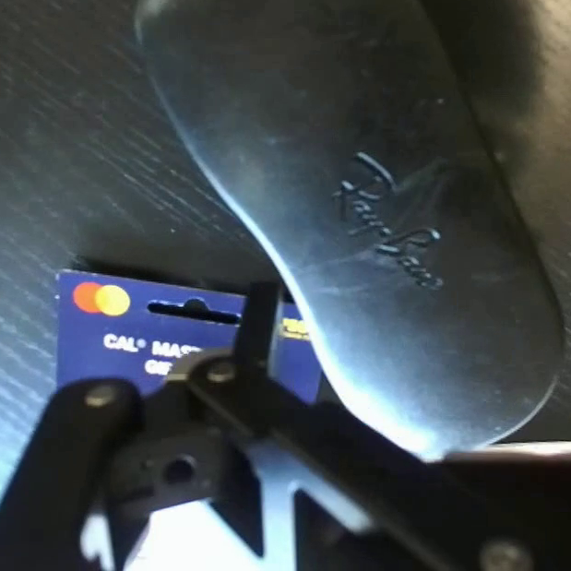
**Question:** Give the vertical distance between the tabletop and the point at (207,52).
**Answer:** Around 0.04 metres

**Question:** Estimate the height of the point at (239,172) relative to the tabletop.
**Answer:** Around 0.04 metres

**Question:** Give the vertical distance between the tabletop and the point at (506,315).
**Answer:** Around 0.04 metres

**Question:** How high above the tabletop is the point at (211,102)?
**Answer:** Around 0.04 metres

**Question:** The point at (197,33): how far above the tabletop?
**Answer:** Around 0.04 metres

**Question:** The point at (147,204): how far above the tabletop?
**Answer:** Around 0.00 metres

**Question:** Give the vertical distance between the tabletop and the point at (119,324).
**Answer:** Around 0.00 metres

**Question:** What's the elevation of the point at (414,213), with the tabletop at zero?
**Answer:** Around 0.05 metres

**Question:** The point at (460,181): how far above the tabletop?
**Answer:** Around 0.05 metres

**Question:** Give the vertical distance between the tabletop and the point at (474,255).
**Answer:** Around 0.05 metres

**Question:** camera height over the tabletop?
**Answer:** Around 0.21 metres

